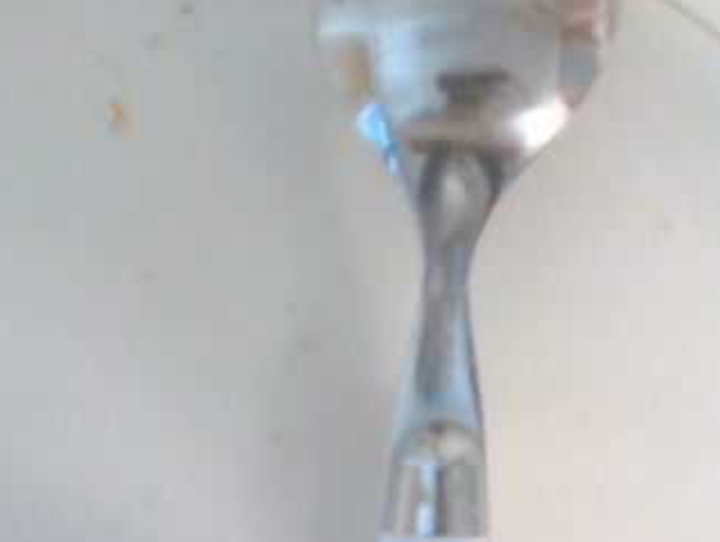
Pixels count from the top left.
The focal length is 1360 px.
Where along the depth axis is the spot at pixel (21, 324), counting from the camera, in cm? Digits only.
17.3

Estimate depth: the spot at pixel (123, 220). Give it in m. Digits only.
0.176

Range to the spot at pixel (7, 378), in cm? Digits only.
17.3

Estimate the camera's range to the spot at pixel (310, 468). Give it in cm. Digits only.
17.6

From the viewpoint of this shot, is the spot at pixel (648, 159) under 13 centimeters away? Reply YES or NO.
NO.

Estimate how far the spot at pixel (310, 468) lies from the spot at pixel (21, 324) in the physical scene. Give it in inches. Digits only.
1.6

